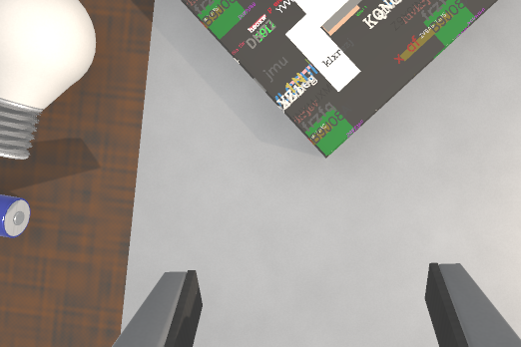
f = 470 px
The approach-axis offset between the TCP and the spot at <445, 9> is 12.5 centimeters.
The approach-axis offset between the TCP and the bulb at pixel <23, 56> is 10.6 centimeters.
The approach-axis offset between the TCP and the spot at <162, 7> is 16.2 centimeters.
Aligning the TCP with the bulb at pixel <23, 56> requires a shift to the left.
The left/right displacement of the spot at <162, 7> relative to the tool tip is 7.6 centimeters left.
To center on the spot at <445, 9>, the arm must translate right.
